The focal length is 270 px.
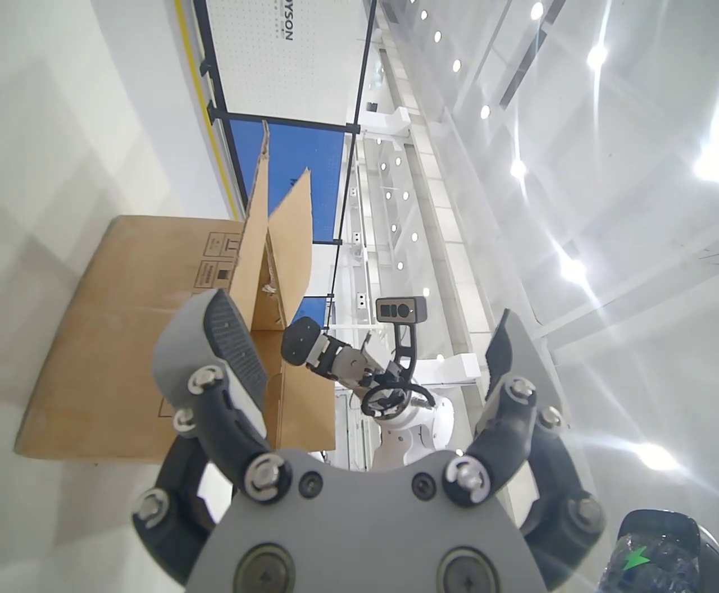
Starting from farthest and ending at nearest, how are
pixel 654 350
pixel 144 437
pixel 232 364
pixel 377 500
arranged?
1. pixel 654 350
2. pixel 144 437
3. pixel 232 364
4. pixel 377 500

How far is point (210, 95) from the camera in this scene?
2001mm

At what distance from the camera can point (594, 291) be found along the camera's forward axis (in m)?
3.597

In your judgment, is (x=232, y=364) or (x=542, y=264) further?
(x=542, y=264)

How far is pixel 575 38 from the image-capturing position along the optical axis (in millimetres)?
3403

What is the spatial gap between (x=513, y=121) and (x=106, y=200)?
614.9cm

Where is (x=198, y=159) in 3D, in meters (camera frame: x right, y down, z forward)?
(-1.222, -0.992, 1.876)

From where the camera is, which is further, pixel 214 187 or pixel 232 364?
pixel 214 187

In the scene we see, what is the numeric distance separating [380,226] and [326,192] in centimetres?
585.1

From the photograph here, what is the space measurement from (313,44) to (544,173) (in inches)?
160.79

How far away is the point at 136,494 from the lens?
0.319 m

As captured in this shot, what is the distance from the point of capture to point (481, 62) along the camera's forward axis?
5.088 m

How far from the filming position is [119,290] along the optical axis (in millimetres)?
240

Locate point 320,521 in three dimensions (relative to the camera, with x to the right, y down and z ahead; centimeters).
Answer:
(-0.9, 4.5, 5.1)

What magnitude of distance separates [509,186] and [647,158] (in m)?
2.197

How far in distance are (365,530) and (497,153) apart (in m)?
6.280

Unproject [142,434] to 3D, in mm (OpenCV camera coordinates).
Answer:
(-168, 103, 190)

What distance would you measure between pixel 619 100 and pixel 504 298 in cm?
324.2

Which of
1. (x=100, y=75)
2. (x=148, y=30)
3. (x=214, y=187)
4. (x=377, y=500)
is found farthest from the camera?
(x=214, y=187)

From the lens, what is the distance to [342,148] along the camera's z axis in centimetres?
228.6

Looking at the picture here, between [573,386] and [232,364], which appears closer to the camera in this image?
[232,364]

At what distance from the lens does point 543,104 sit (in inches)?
161.47

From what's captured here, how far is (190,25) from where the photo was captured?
61.86 inches
